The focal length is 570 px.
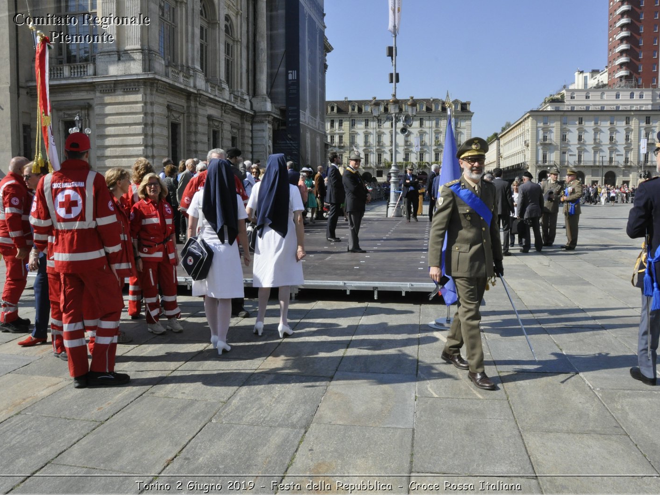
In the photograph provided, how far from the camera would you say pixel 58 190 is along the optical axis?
4418mm

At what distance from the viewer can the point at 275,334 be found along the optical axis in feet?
20.0

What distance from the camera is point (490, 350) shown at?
18.2ft

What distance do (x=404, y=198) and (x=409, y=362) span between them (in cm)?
1785

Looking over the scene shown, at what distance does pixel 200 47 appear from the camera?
33.4m

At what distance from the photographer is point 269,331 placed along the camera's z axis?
244 inches

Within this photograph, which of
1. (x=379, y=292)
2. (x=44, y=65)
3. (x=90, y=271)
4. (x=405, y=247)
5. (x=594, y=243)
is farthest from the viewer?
(x=594, y=243)

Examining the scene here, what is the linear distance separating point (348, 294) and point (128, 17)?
23.6 meters

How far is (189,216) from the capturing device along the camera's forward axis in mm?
5435

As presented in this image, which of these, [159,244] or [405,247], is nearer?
[159,244]

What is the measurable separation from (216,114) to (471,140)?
101 feet

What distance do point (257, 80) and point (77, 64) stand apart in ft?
51.5

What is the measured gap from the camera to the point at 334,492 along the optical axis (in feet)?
9.74

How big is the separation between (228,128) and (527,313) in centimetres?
3104

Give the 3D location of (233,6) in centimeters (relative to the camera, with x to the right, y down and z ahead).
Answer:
(-624, -1556, 3662)

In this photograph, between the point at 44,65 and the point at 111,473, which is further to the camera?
the point at 44,65

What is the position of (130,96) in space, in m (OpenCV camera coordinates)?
(-9.35, -7.05, 26.56)

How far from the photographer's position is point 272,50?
142 feet

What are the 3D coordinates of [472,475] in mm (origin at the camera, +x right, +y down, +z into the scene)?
(780, 1248, 3112)

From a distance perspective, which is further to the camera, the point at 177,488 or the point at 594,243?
the point at 594,243

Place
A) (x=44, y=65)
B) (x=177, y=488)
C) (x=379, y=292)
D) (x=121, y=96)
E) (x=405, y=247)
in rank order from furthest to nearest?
(x=121, y=96) → (x=405, y=247) → (x=379, y=292) → (x=44, y=65) → (x=177, y=488)

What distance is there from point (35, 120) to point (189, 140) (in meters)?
7.44

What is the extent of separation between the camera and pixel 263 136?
40.0 metres
